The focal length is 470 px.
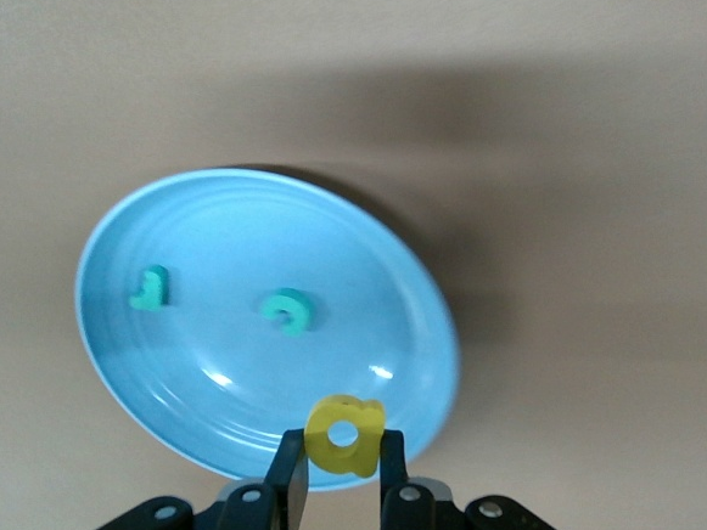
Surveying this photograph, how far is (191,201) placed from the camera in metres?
0.22

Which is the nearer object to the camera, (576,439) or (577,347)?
(577,347)

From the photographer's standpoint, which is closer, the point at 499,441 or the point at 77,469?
the point at 499,441

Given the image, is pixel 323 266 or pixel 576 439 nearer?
pixel 323 266

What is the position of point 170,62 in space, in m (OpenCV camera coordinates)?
(-0.078, -0.087, 0.207)

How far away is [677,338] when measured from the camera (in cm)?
22.3

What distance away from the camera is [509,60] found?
0.18 metres

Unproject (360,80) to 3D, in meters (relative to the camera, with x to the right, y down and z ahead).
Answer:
(0.003, -0.076, 0.197)

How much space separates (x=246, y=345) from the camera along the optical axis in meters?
0.26

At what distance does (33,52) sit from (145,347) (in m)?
0.15

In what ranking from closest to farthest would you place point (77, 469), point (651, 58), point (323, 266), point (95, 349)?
point (651, 58)
point (323, 266)
point (95, 349)
point (77, 469)

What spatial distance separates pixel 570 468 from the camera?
10.69 inches

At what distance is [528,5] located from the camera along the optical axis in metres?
0.17

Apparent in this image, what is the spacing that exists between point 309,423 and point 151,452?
0.23 meters

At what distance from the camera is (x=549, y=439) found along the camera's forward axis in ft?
0.87

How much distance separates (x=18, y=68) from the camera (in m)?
0.22

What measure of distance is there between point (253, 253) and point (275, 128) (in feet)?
0.20

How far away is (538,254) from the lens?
216 mm

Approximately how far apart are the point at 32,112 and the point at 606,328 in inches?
11.63

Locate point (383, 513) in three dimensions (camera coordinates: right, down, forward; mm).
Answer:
(7, 59, 109)

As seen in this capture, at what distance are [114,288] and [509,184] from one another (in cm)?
20.4

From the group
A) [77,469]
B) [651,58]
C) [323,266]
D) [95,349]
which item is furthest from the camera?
[77,469]
